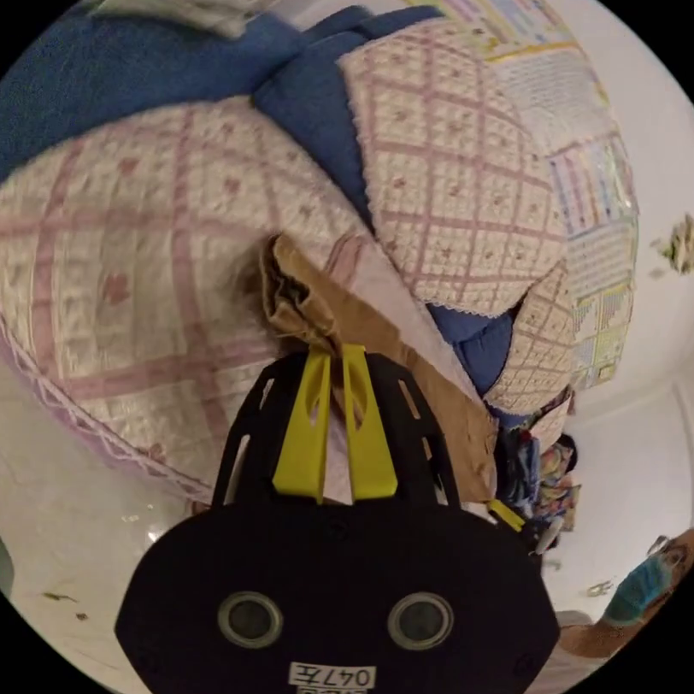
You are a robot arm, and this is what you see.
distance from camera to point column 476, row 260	97.3 centimeters.
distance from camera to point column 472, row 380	165.7 centimeters.
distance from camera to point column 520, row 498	124.2 centimeters.
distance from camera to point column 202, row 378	34.5 centimeters.
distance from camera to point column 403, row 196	78.1 centimeters.
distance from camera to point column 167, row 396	30.0 centimeters.
